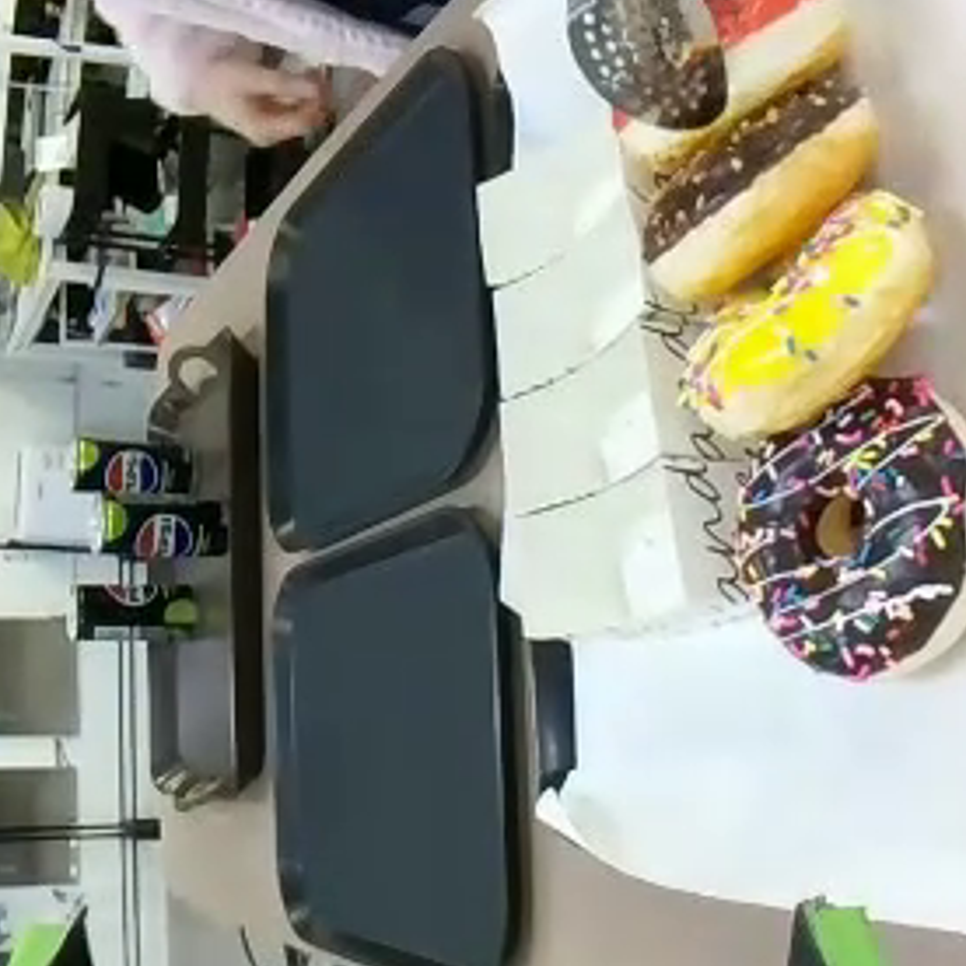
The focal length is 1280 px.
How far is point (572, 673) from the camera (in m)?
0.544
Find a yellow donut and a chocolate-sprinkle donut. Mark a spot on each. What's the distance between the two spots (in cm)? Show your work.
Yellow donut: pixel (796, 344), depth: about 33.9 cm
Chocolate-sprinkle donut: pixel (848, 519), depth: about 35.8 cm
Gap in the image plane: about 5.2 cm
Depth gap = 35.8 - 33.9 = 1.9 cm
Straight-line distance = sqrt(gap in the image plane^2 + depth gap^2) = sqrt(5.2^2 + 1.9^2) = 5.5 cm
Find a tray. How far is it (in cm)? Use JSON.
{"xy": [390, 631], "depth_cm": 70.3}
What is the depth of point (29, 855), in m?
3.620
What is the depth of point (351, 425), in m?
0.759
